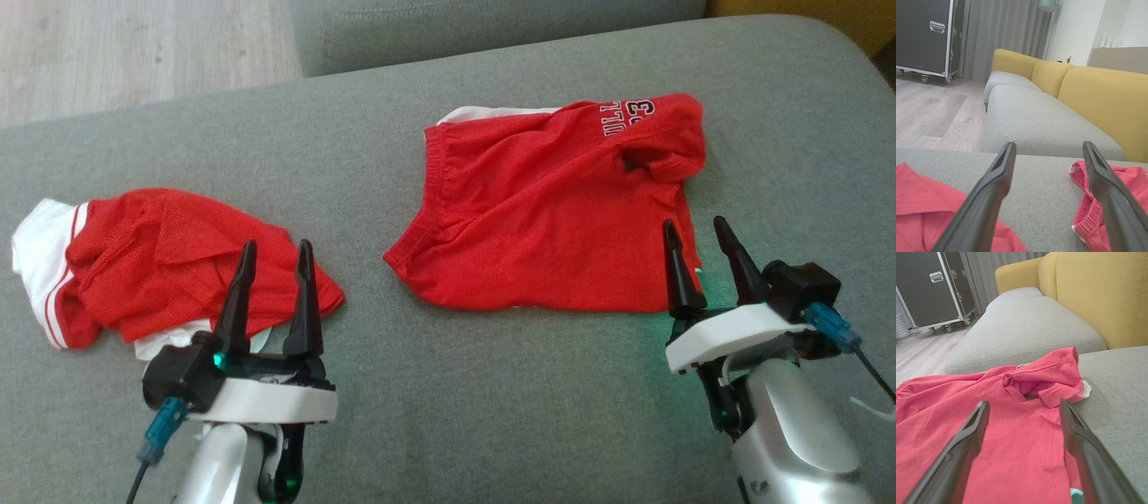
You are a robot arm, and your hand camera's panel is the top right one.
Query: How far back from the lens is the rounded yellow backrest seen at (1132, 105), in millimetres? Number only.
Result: 738
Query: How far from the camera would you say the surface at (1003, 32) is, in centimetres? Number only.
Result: 318.7
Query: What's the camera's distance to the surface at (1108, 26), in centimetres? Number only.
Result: 164.2
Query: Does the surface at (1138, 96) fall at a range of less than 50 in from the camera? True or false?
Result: True
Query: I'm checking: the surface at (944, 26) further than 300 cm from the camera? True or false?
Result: False
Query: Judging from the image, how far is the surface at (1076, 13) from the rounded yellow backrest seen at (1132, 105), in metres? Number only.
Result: 1.998
